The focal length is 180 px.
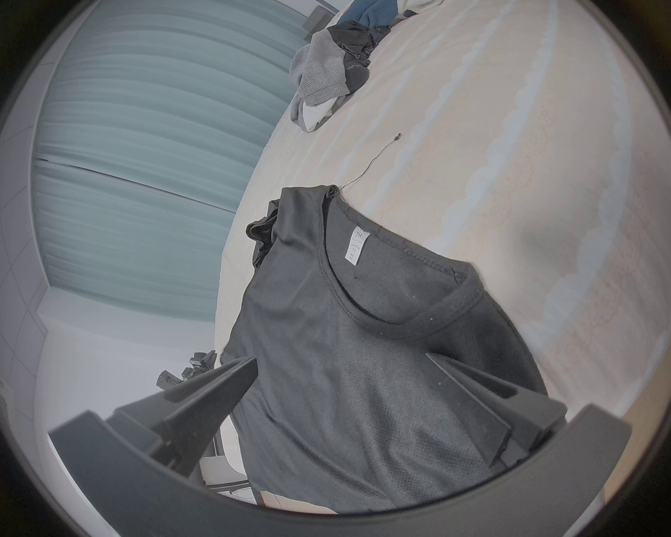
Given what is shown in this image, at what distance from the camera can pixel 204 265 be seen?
167.3 cm

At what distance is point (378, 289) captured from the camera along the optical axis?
5.26 inches

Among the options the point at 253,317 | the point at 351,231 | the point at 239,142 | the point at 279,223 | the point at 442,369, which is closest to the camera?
the point at 442,369

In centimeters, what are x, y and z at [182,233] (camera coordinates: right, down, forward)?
(-140.0, -32.7, 134.5)

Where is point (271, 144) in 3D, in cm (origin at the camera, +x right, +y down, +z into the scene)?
(-32.7, -63.3, 78.3)

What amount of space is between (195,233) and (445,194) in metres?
1.903

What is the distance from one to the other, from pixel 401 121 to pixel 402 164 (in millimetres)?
62

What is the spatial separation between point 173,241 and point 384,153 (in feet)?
6.512

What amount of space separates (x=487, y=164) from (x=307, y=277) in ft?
0.649

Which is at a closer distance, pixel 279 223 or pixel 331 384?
pixel 331 384

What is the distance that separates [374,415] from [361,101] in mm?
377

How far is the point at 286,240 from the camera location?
0.868ft

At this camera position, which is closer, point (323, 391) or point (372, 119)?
point (323, 391)

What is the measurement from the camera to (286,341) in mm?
222

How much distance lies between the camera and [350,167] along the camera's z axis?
0.201m

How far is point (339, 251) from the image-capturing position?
0.579 ft

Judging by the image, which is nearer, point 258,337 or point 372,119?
point 372,119

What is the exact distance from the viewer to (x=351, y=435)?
0.113m

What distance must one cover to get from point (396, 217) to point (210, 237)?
1.853 meters

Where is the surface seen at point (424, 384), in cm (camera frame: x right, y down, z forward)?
(5.0, 6.4, 8.5)

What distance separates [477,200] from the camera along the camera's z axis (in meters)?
0.090

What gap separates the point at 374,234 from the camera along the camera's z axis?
0.148m

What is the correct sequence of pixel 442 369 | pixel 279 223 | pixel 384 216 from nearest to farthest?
1. pixel 442 369
2. pixel 384 216
3. pixel 279 223
